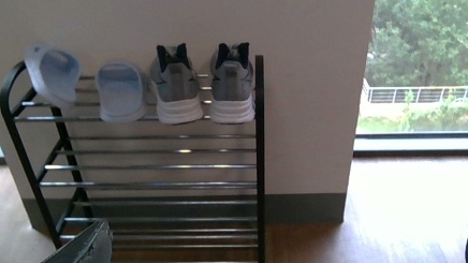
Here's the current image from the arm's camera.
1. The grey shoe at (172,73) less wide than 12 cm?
yes
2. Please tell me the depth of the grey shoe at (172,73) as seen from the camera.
approx. 824 mm
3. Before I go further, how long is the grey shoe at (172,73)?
approx. 148 mm
